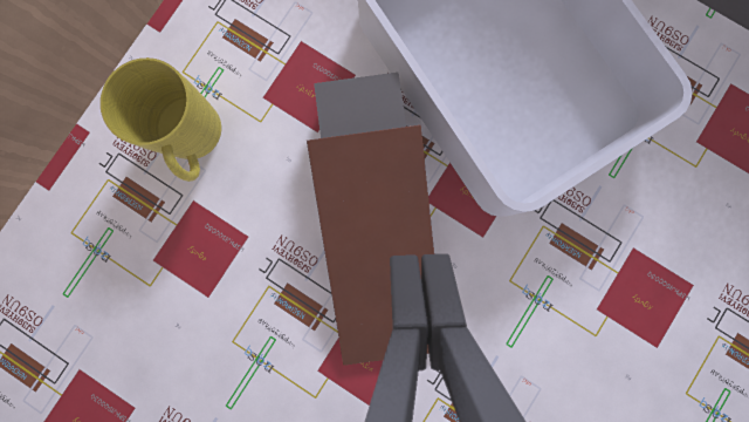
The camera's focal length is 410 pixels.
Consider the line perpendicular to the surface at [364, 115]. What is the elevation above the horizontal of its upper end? 90 deg.
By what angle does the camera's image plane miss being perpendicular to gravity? 4 deg.
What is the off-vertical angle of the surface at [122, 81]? 1 deg.
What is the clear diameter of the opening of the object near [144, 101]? 77 mm.
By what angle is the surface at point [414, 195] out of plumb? 74 deg.
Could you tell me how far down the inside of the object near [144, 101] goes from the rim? 85 mm.
